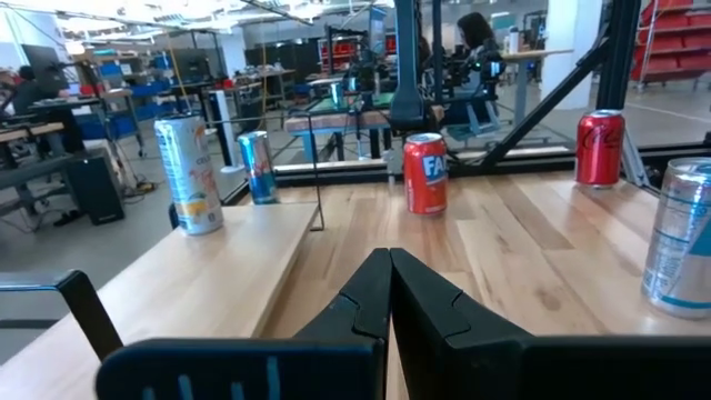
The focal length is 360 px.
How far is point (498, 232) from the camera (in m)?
0.510
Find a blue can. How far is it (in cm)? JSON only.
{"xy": [258, 167], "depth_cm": 67.0}
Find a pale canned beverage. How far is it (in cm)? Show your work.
Location: (190, 176)
Opposite edges: (178, 116), (202, 233)
Size in the image = sqrt((202 - 178)^2 + (233 - 116)^2) = 119 px
True size ≈ 15.3 cm
Distance = focal length * true size / size in the image = 360 * 15.3 / 119 = 46.3 cm
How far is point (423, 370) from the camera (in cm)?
7.1
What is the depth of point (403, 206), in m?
0.638
